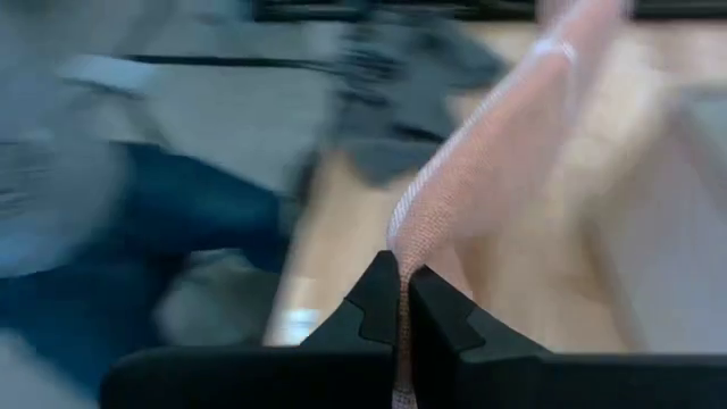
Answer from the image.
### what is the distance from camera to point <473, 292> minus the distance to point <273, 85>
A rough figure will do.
-149 centimeters

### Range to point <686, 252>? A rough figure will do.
33 centimeters

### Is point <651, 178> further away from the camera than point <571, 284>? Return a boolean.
false

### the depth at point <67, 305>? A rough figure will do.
72 centimeters

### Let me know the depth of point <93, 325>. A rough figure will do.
73 centimeters

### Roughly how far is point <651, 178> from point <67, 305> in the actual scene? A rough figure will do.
97 centimeters

